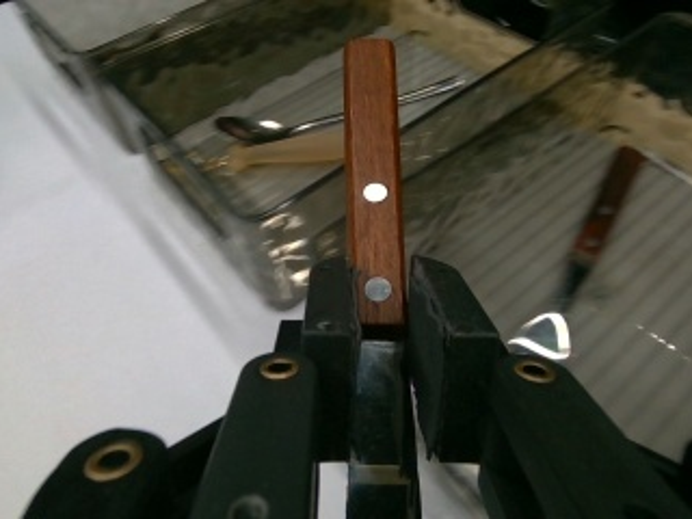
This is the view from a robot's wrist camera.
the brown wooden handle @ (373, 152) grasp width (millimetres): 12
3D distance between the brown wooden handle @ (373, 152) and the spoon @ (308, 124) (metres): 0.23
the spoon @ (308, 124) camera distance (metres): 0.33
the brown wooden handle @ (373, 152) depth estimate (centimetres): 11
